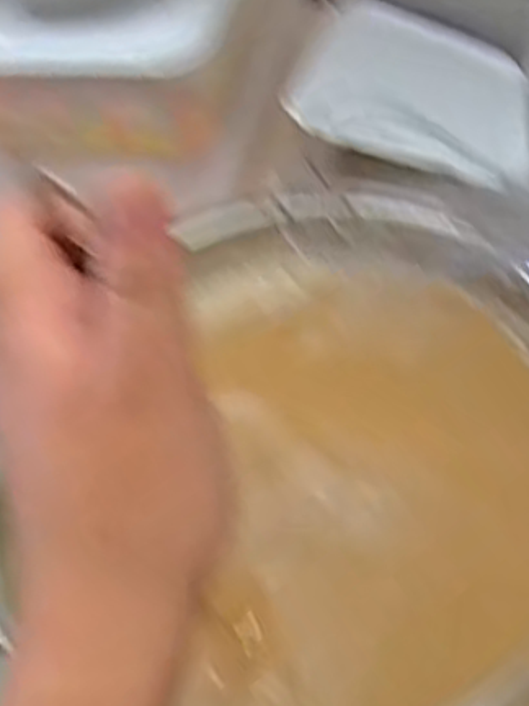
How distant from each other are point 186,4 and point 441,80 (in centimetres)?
20.0

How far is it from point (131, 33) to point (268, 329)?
171 millimetres

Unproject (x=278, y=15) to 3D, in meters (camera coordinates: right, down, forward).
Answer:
(0.007, -0.219, 0.636)

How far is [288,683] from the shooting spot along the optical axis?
0.40 metres

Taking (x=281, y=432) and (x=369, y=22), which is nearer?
(x=281, y=432)

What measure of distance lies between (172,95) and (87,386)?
30.8cm

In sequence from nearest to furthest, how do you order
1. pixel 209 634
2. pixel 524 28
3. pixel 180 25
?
pixel 209 634 < pixel 180 25 < pixel 524 28

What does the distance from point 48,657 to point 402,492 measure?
216 millimetres

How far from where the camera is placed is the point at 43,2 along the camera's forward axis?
50.2 centimetres

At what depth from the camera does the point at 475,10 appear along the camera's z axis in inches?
27.11

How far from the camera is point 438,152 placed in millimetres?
586

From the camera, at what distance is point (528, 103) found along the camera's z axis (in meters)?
0.61

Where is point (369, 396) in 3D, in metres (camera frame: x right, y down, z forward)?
(0.049, 0.019, 0.468)

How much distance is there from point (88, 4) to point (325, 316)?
203 mm

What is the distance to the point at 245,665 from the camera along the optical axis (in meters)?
0.40

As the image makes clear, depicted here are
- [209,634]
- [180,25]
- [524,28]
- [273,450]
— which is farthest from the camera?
[524,28]

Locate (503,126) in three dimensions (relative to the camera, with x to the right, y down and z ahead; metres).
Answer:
(0.147, -0.138, 0.598)

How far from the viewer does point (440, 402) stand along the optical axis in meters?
0.46

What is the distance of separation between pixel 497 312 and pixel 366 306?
0.203 feet

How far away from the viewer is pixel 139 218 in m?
0.23

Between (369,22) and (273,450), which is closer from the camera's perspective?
(273,450)

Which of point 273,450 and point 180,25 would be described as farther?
point 180,25

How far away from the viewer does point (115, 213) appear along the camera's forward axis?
0.23 meters
